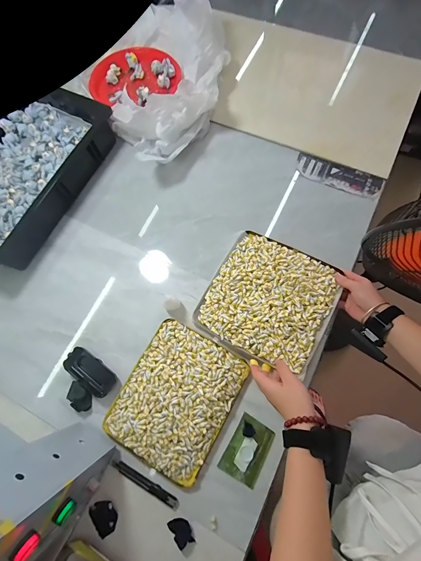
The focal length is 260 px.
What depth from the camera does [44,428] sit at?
0.514 meters

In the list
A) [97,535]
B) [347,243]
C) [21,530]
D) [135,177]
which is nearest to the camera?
[21,530]

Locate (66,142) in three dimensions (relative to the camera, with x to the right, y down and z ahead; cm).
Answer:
(-36.7, -35.2, 66.5)

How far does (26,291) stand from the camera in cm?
60.7

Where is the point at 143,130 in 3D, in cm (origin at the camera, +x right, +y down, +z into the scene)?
(-15.2, -34.3, 59.5)

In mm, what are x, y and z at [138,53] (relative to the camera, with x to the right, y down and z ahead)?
(-195, -610, 701)

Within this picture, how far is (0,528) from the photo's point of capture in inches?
9.59

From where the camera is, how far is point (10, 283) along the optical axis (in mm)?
610

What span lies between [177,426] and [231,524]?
18.1cm

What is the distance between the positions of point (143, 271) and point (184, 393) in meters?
0.277

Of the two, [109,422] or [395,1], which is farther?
[395,1]

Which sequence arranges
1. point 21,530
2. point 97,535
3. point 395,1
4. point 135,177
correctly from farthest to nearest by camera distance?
point 395,1
point 135,177
point 97,535
point 21,530

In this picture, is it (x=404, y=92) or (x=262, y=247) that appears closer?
(x=262, y=247)

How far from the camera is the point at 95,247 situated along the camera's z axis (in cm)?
61.0

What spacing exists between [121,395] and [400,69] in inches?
38.44

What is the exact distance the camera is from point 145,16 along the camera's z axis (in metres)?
0.678

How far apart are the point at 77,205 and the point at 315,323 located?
1.982ft

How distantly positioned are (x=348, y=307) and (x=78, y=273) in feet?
1.922

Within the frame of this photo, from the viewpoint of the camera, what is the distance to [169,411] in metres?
0.477

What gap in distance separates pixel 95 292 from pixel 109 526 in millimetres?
428

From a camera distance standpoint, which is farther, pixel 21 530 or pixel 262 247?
pixel 262 247

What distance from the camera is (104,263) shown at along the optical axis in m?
0.600

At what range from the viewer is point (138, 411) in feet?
1.591
